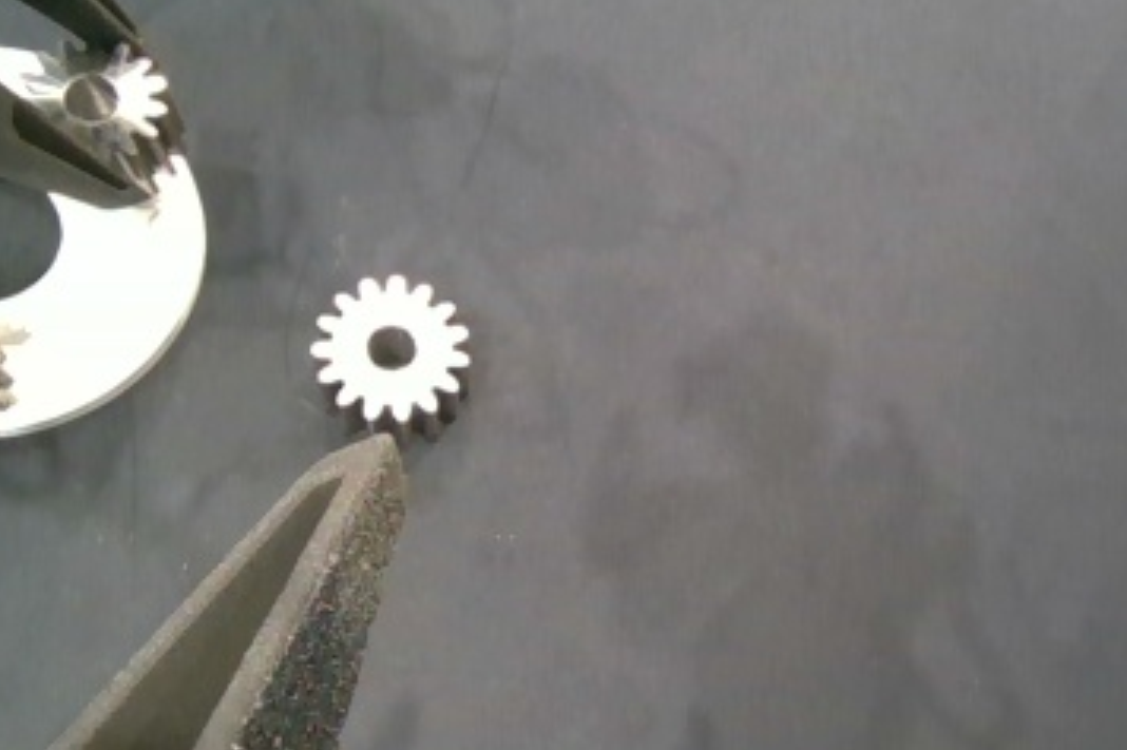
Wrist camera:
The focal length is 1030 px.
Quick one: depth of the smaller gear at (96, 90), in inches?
12.7 inches.
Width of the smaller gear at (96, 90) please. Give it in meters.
0.046 meters.
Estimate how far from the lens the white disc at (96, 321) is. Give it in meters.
0.342 meters.
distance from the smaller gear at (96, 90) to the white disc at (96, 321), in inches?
2.9 inches.
